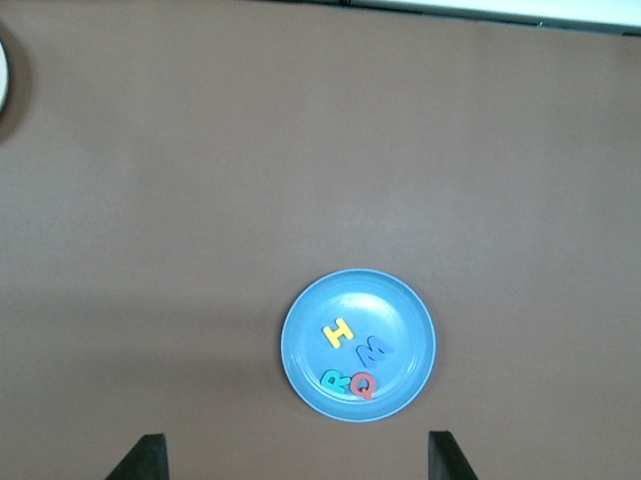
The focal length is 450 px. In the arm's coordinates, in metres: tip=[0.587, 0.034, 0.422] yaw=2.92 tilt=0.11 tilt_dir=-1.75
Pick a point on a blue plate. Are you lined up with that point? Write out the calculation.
Blue plate: pixel (357, 348)
Where the gripper would land: (318, 319)
Gap right in the picture ≈ 0.050 m
Gap up in the picture ≈ -0.040 m
Picture right, in the arm's axes = (cos(yaw), sin(yaw)) = (cos(2.92), sin(2.92)) = (-0.976, 0.220)
Picture up, in the arm's axes = (-sin(yaw), cos(yaw)) = (-0.220, -0.976)
Move = gap right · picture right + gap up · picture up = 0.050 · (-0.976, 0.220) + (-0.040) · (-0.220, -0.976) = (-0.040, 0.050) m
Target = tip + move = (0.587, 0.034) + (-0.040, 0.050) = (0.547, 0.084) m
Distance to move = √((-0.040)² + 0.050²) = 0.064 m
Lined up (within 0.02 m)? 0.064 ≥ 0.02, so no
